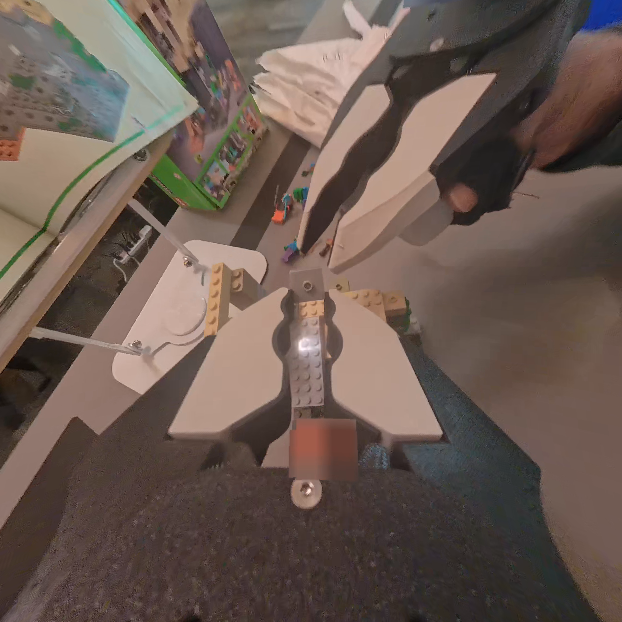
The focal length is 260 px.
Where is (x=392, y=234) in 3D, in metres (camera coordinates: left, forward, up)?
(-0.036, 0.115, 0.034)

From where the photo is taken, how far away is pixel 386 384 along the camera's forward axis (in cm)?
7.6

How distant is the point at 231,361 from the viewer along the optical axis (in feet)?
0.27

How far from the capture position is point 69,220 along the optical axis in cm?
19.7

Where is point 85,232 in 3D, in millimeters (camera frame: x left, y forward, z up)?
(172, 199, 60)

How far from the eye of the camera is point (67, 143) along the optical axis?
0.17 metres

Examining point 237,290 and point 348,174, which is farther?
point 237,290

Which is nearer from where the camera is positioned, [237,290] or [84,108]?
[237,290]

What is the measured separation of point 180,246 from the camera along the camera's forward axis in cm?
33.6

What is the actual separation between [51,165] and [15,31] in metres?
0.08

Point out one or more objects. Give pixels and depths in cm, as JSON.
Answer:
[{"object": "grey table", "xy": [504, 336], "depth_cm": 24.5}, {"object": "grey plate", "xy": [307, 367], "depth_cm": 14.3}]

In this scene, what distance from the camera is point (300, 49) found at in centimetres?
43.8

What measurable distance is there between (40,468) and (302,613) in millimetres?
484

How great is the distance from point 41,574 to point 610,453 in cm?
31.8

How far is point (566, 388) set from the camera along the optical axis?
0.22 m

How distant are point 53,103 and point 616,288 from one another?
1.503ft

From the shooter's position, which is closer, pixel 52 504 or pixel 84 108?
pixel 84 108

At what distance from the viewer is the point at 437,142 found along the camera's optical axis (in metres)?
0.10
